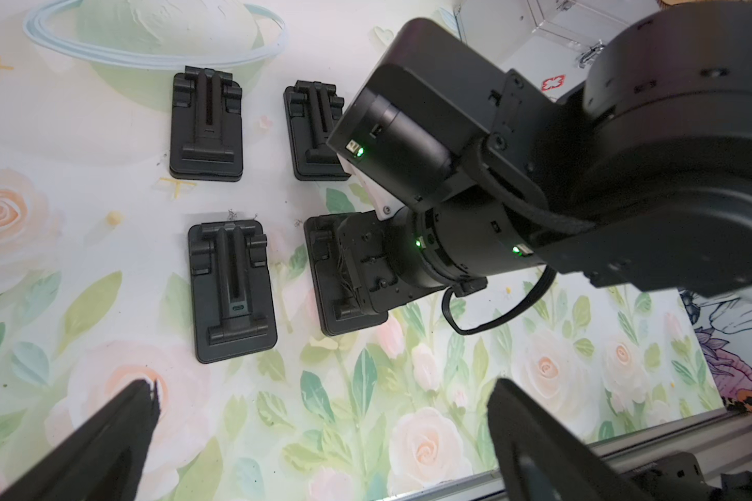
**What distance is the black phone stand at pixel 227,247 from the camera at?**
Approx. 312 millimetres

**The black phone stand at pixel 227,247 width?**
Approx. 67 millimetres

